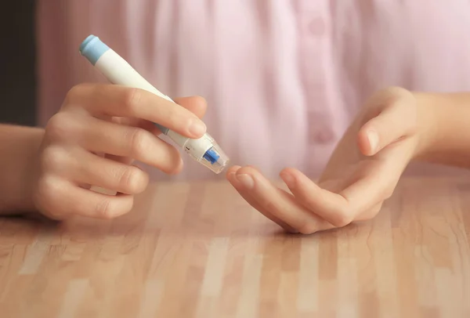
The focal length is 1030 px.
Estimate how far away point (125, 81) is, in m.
0.617
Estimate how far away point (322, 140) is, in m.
0.796
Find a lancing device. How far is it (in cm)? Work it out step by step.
Position in the image: (136, 81)
Edge pixels: (84, 40), (222, 168)
Apparent size = √((222 − 84)² + (168 − 40)²) = 188 px
True size ≈ 11.2 cm
Depth = focal length × true size / apparent size = 1030 × 11.2 / 188 = 61.4 cm
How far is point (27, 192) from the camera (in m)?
0.666
